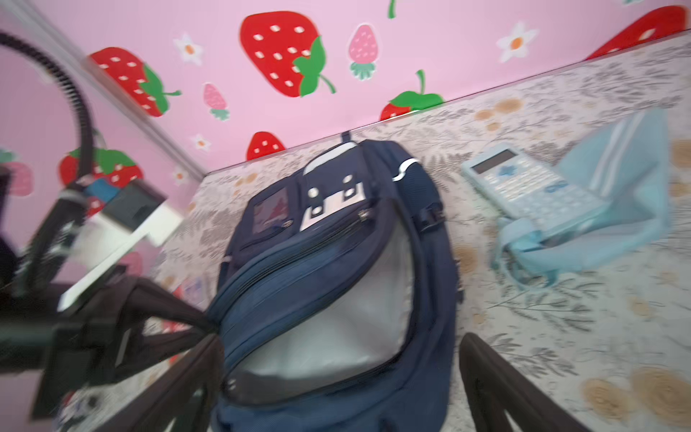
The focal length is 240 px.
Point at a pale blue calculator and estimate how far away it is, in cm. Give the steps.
Location: (524, 186)
Opposite edges: (474, 157), (582, 223)
Size in the image = √((582 − 474)² + (223 − 157)²) = 127 px
Actual size ≈ 16.3 cm
Depth = focal length × actual size / size in the image = 240 × 16.3 / 127 = 30.8 cm
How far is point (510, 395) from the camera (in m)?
0.067
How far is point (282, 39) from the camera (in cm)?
51.2
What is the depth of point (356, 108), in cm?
59.9
